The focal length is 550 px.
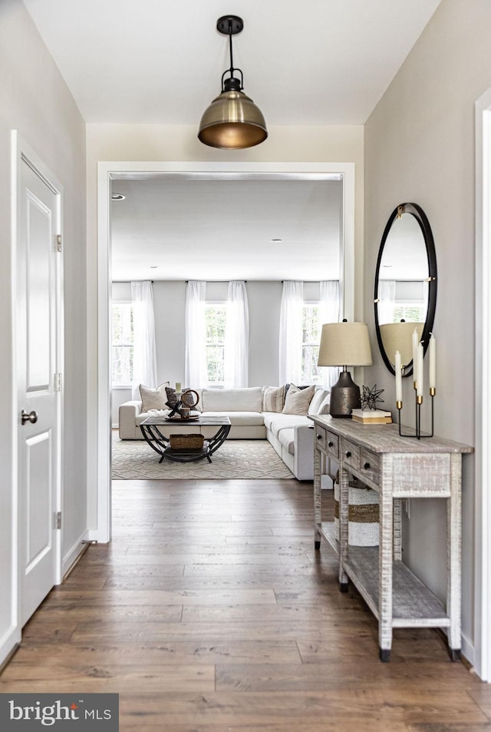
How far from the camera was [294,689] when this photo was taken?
1948 millimetres

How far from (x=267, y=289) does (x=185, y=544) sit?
6992 mm

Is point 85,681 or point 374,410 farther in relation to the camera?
point 374,410

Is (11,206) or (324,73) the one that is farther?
(324,73)

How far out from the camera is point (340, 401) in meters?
3.23

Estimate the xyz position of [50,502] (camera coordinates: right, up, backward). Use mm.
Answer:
(-1004, -702, -2832)

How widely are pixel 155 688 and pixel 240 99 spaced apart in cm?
244

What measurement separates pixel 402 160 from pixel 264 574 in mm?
2382

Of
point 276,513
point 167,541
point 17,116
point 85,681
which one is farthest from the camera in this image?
point 276,513

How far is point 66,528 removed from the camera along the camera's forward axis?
312 cm

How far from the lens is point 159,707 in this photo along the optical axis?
1.84 metres

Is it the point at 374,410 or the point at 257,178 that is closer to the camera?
the point at 374,410

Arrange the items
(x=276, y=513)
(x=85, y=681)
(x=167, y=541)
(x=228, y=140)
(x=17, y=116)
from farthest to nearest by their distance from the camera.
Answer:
(x=276, y=513) > (x=167, y=541) > (x=228, y=140) > (x=17, y=116) > (x=85, y=681)

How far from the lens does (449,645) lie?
2.17 metres

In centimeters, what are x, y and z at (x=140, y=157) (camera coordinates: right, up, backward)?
(-70, 139, -367)

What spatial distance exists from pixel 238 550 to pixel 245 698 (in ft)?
5.26

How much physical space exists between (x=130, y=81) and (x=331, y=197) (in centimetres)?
238

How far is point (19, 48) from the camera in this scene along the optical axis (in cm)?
239

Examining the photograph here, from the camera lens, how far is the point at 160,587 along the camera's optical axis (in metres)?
2.88

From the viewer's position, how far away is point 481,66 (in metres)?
2.06

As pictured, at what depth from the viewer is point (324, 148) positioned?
3.71 m

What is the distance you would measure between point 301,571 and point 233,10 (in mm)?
2856

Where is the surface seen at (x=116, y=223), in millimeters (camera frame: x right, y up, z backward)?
(-1395, 1550, -5980)
